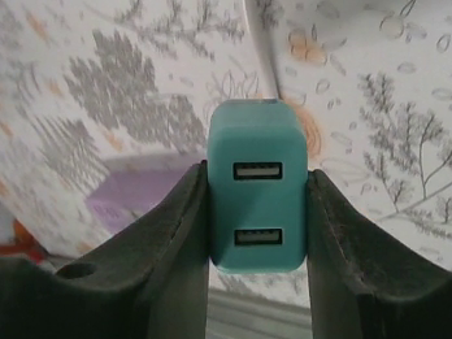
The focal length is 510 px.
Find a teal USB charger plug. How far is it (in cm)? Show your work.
Pixel: (256, 188)
Edge pixels: (254, 100), (262, 272)
Apparent span = sqrt((262 - 254)^2 + (272 - 100)^2) = 172 px
Actual span: about 4.8 cm
Depth = focal length * actual span / apparent span = 510 * 4.8 / 172 = 14.2 cm
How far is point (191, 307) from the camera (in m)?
0.09
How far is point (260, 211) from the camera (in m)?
0.13
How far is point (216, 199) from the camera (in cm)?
12.9
